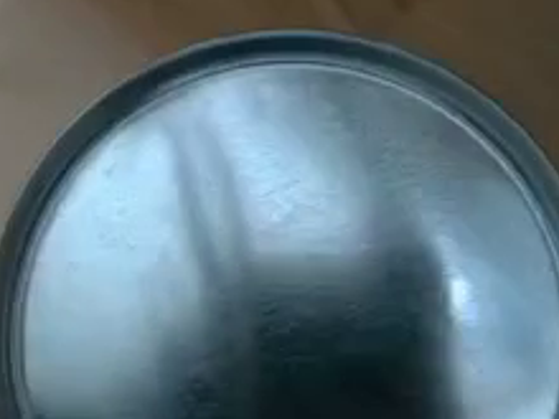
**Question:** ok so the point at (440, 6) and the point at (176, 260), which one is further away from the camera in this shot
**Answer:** The point at (440, 6)

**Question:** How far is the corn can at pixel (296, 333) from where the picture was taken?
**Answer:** 8.5 centimetres

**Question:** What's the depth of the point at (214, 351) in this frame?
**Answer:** 8.5 centimetres

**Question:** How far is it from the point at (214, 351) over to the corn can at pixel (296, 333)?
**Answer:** 0.9 centimetres

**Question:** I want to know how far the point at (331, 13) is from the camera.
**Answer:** 19.5 centimetres

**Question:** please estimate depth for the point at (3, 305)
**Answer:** 8.5 centimetres

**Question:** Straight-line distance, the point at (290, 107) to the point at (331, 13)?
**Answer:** 11.3 centimetres

